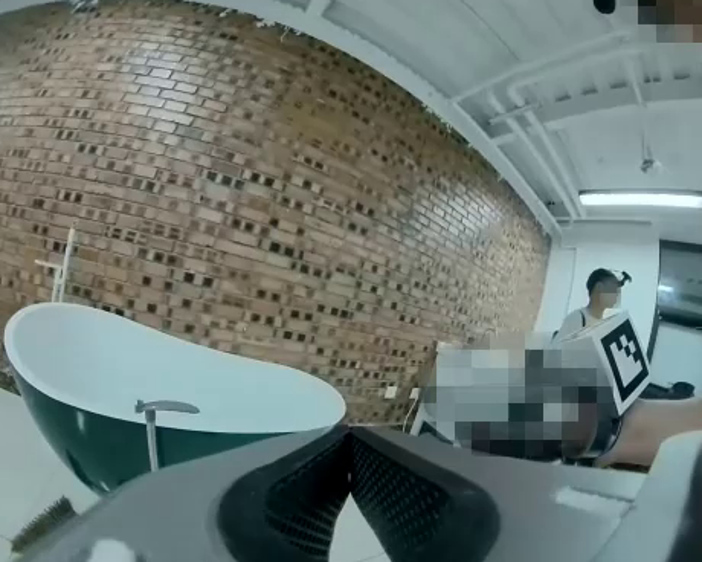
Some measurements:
From the camera, how far is the bathtub @ x=167, y=384 in mm? Roughly is fine. Return JSON.
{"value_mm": 823}

Say the depth of the surface at x=443, y=148. (in mm) Roughly is fine. Return JSON.
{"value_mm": 1577}

From the camera, how far is the surface at x=403, y=374 in mm? Roughly is fine. Return JSON.
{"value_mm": 1542}

